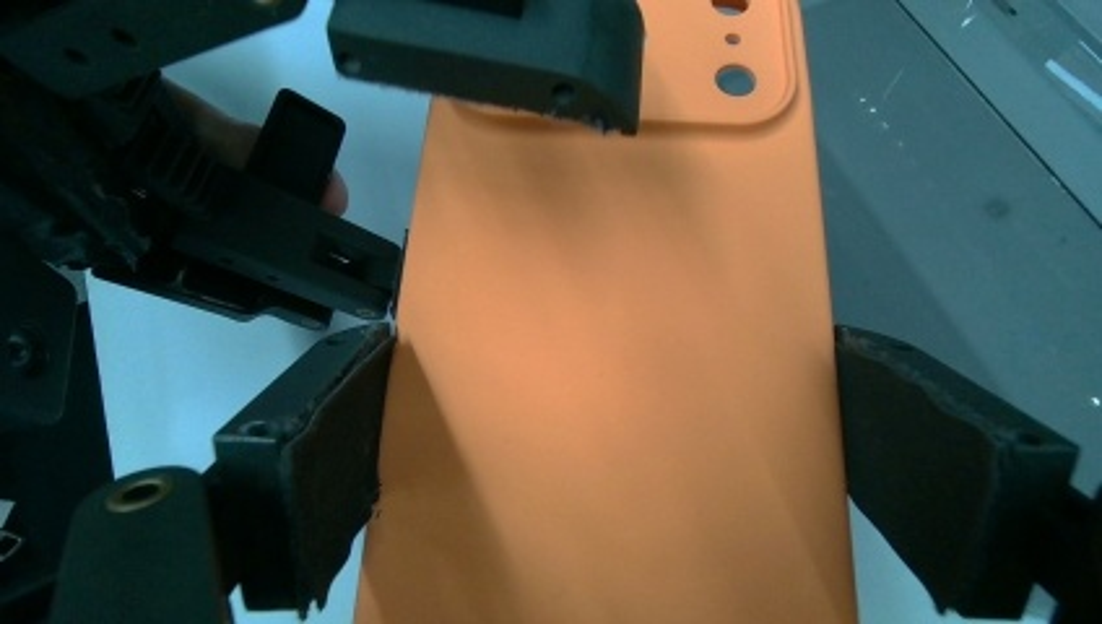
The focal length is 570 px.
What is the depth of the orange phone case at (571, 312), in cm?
8.5
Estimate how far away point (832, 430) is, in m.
0.078
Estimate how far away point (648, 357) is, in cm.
8.1
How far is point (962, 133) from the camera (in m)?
0.211
